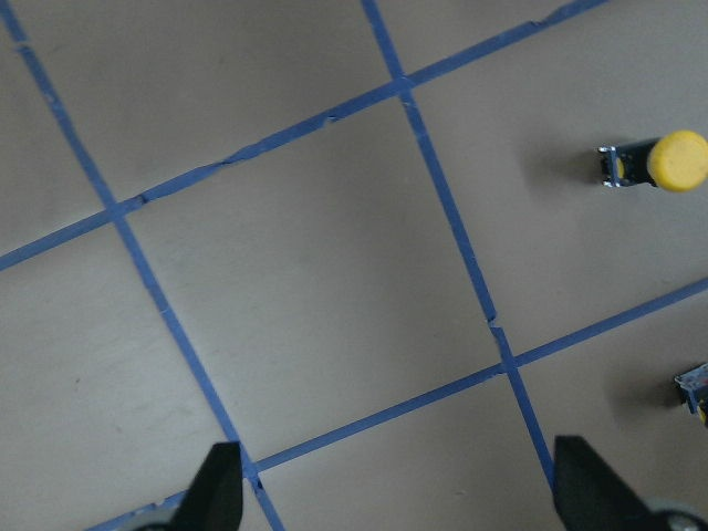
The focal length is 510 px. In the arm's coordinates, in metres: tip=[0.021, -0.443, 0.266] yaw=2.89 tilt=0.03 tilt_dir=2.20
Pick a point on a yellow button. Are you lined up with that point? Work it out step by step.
Yellow button: at (677, 165)
Spot straight below the gripper: (362, 291)
Offset right in the image: about 0.212 m
Offset up in the image: about 0.095 m
Image right, in the arm's axes = (cos(yaw), sin(yaw)) = (cos(2.89), sin(2.89)) = (-0.969, 0.249)
Image up, in the arm's axes = (-sin(yaw), cos(yaw)) = (-0.249, -0.969)
Move = offset right * image right + offset up * image up = 0.212 * (-0.969, 0.249) + 0.095 * (-0.249, -0.969) = (-0.229, -0.039) m
Goal = tip + move = (0.021, -0.443) + (-0.229, -0.039) = (-0.208, -0.482) m
Distance to move = sqrt((-0.229)^2 + (-0.039)^2) = 0.232 m
Lined up (within 0.02 m)? 0.232 >= 0.02, so no
